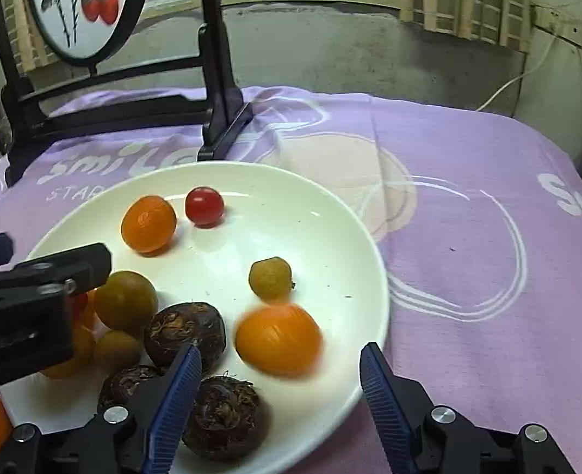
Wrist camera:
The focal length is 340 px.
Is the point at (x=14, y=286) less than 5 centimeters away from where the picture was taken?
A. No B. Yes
A
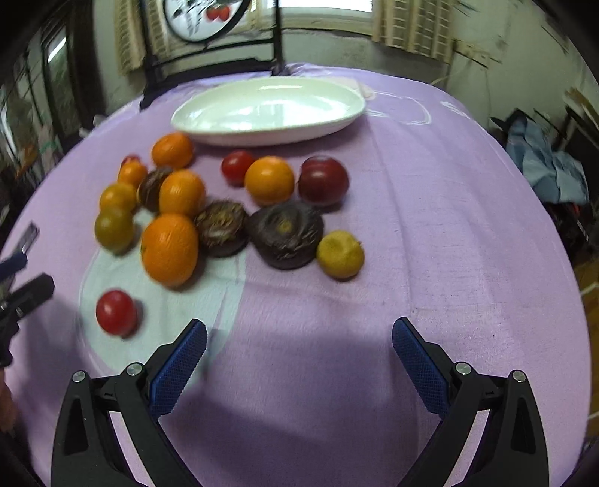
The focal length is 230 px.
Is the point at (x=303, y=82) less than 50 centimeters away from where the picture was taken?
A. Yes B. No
A
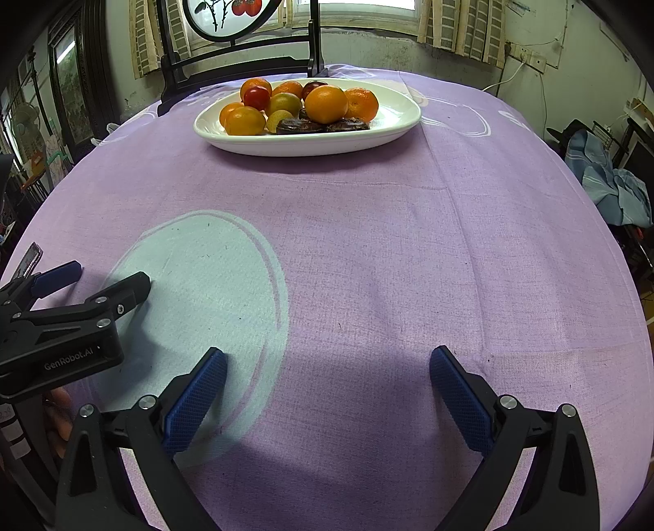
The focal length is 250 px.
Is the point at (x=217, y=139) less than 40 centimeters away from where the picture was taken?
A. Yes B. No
A
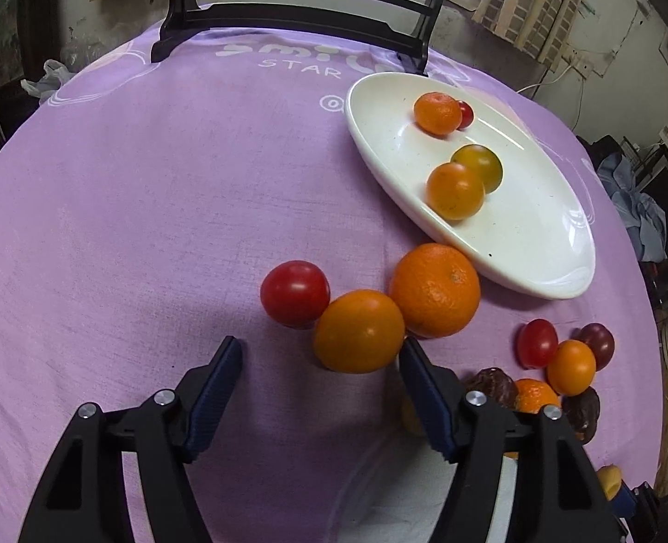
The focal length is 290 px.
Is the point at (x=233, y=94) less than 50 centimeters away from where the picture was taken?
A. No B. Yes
B
